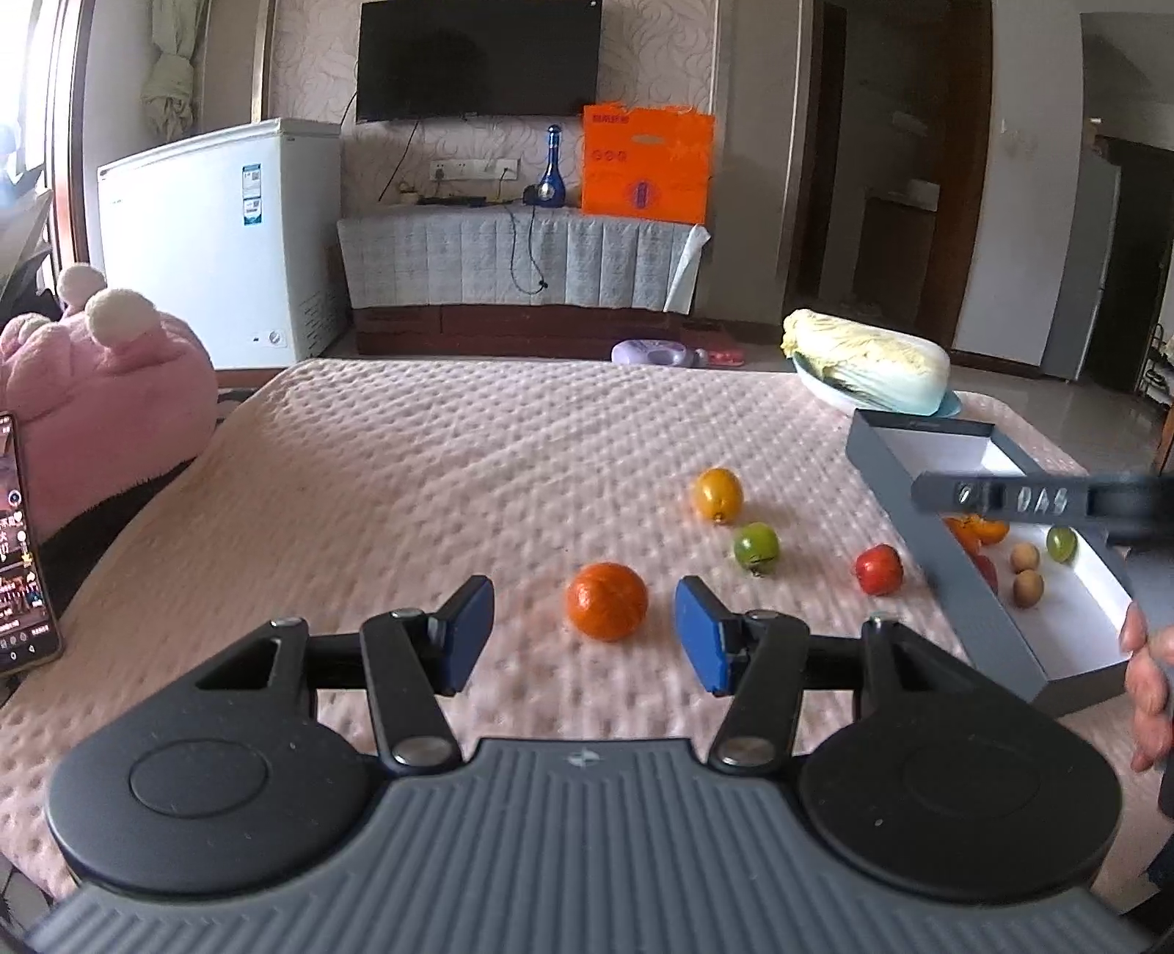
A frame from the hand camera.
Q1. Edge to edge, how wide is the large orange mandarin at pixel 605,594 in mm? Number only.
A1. 41

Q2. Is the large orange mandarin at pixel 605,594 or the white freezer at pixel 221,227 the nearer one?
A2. large orange mandarin

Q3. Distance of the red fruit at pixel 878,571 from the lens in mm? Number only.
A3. 283

